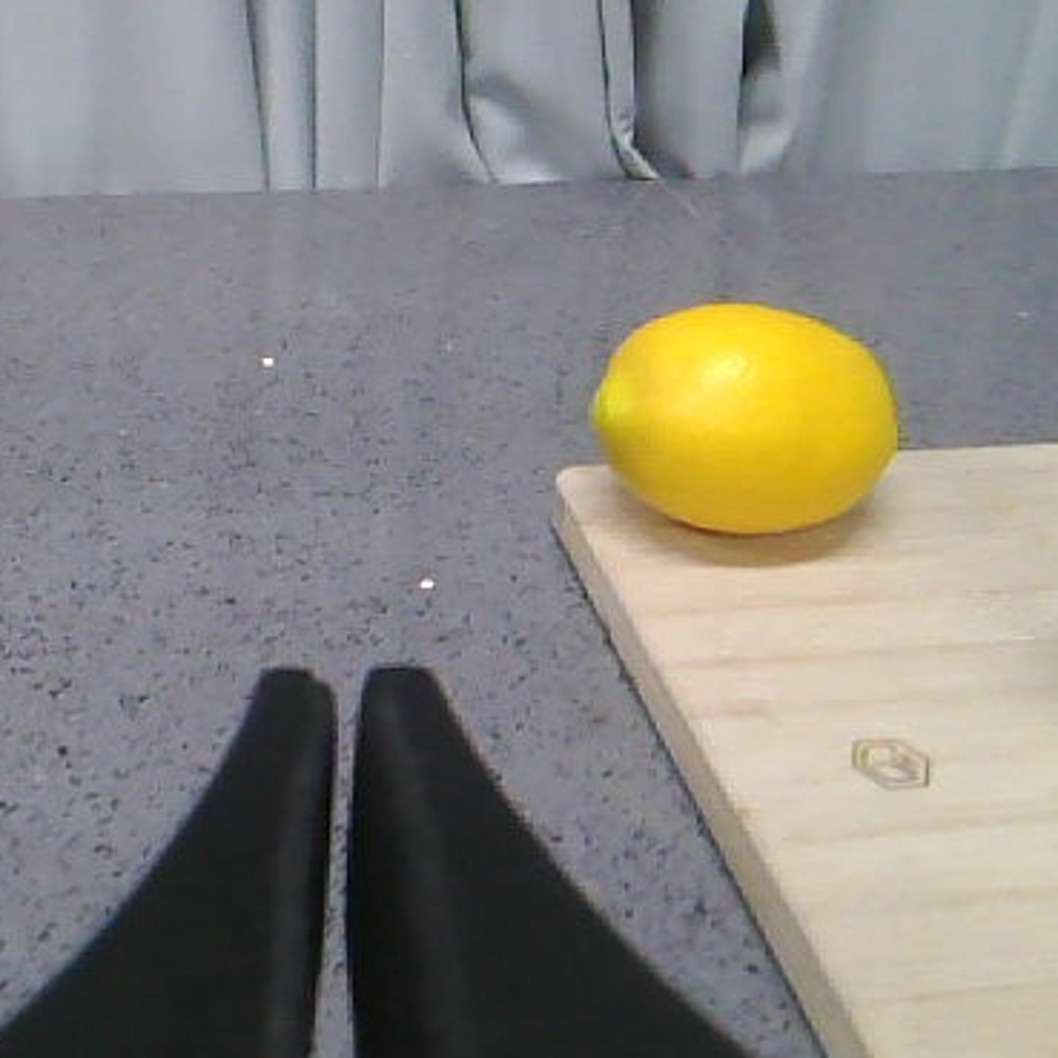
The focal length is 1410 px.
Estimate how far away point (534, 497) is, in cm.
45.5
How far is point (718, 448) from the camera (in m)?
0.366
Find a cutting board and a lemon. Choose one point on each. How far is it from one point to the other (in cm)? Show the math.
Cutting board: at (878, 689), depth ≈ 34.2 cm
Lemon: at (744, 417), depth ≈ 36.4 cm
Gap across the image ≈ 7.0 cm
Depth gap = 36.4 - 34.2 = 2.2 cm
Straight-line distance = sqrt(gap across the image^2 + depth gap^2) = sqrt(7.0^2 + 2.2^2) = 7.3 cm
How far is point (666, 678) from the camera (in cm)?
34.5
